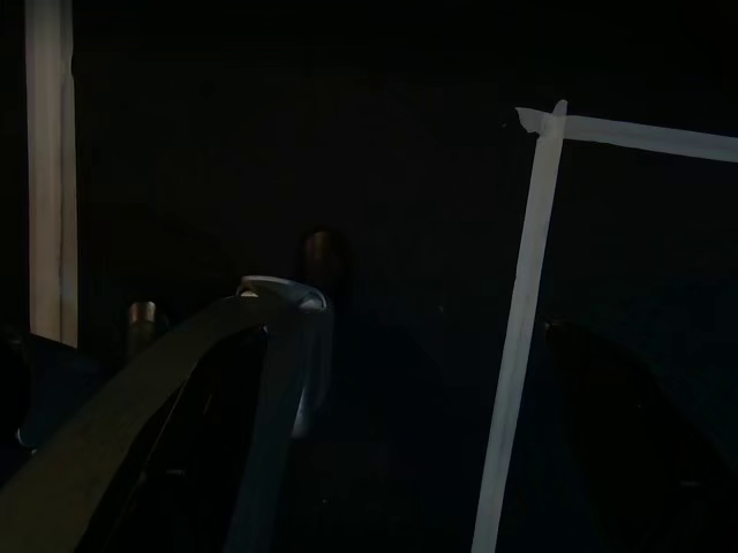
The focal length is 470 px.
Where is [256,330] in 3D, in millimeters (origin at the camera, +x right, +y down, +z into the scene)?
(-26, 13, 110)

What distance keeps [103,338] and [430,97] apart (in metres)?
0.57

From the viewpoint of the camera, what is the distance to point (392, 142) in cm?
62.7

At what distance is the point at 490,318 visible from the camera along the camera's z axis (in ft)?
2.17

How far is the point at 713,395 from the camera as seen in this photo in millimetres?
679

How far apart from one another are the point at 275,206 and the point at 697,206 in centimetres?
58.8

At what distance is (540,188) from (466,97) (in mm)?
160

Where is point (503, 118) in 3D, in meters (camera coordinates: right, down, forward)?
(0.185, -0.210, 0.624)

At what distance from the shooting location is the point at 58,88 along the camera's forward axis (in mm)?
621

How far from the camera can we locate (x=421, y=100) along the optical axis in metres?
0.62

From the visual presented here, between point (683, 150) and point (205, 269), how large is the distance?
67.9 cm

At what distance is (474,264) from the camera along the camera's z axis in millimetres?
650

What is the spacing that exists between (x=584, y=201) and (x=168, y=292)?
59.1 centimetres

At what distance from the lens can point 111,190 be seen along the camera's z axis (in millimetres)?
638

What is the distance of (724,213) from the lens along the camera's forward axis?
64.4 centimetres

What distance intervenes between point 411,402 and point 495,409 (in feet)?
0.40

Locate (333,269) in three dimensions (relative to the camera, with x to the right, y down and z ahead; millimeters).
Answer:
(-45, -6, 639)

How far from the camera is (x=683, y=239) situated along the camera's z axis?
0.65 m
